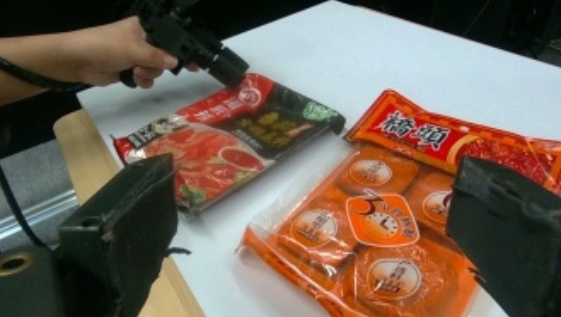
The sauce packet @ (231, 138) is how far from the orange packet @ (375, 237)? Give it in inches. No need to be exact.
~7 inches
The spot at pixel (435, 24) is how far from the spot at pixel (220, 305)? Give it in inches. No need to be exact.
~63 inches
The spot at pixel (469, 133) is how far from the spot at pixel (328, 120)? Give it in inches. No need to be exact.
~5 inches
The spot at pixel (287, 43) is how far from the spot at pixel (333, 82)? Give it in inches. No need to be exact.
~6 inches
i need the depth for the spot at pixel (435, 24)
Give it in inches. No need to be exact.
~61 inches
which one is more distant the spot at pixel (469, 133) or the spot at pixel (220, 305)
the spot at pixel (469, 133)
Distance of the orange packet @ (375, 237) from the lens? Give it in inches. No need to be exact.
~11 inches
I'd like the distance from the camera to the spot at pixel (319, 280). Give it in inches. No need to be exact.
~10 inches
